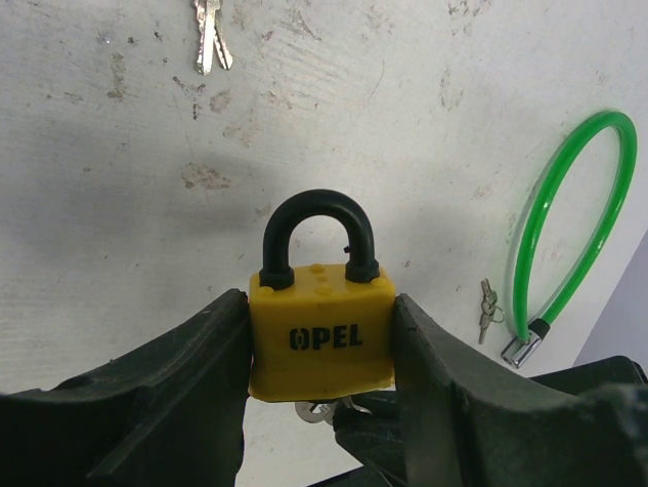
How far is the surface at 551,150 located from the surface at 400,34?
Approx. 19.7 cm.
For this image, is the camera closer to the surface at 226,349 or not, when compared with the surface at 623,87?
Yes.
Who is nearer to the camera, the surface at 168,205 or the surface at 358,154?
The surface at 168,205.
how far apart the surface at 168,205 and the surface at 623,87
Approx. 40.1 cm.
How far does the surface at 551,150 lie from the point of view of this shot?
Approx. 35.0 cm.
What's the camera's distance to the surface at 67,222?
Approx. 16.6 cm.
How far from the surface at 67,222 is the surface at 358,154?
Approx. 13.8 cm.
